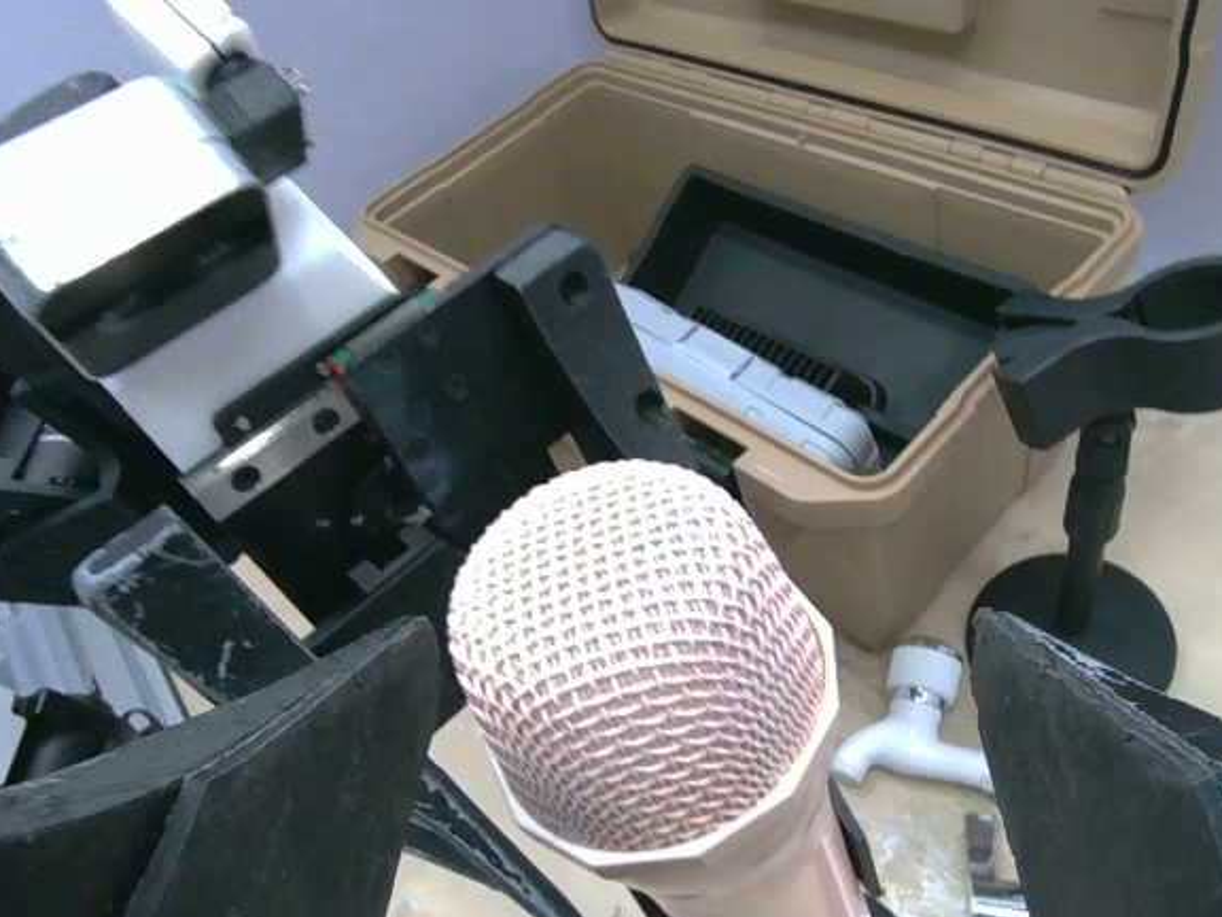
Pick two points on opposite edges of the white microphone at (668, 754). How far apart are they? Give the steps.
True size ~ 4.2 cm
Edge pixels: (503, 785), (832, 725)
Size in pixels = sqrt((832 - 503)**2 + (785 - 725)**2) = 334 px
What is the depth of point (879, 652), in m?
0.533
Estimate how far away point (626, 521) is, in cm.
11.1
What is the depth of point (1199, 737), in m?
0.093
